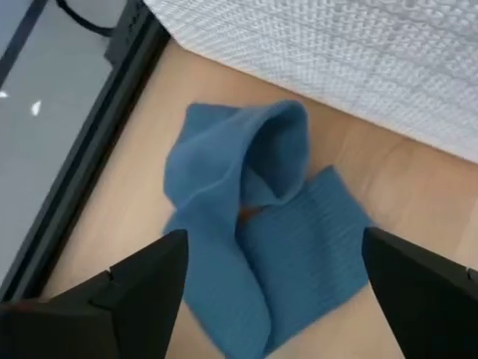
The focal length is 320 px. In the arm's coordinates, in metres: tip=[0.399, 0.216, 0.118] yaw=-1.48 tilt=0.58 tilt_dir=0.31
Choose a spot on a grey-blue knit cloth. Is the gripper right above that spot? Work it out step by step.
Grey-blue knit cloth: at (261, 239)
Where the gripper would land: (281, 246)
Offset right in the picture ≈ -0.013 m
Offset up in the picture ≈ 0.003 m
Picture right, in the arm's axes = (cos(yaw), sin(yaw)) = (cos(-1.48), sin(-1.48)) = (0.091, -0.996)
Picture up, in the arm's axes = (-sin(yaw), cos(yaw)) = (0.996, 0.091)
Move = offset right × picture right + offset up × picture up = -0.013 × (0.091, -0.996) + 0.003 × (0.996, 0.091) = (0.002, 0.013) m
New position = tip + move = (0.399, 0.216) + (0.002, 0.013) = (0.401, 0.229) m
Distance to move = √(0.002² + 0.013²) = 0.013 m
Lined up (within 0.02 m)? 0.013 < 0.02, so yes
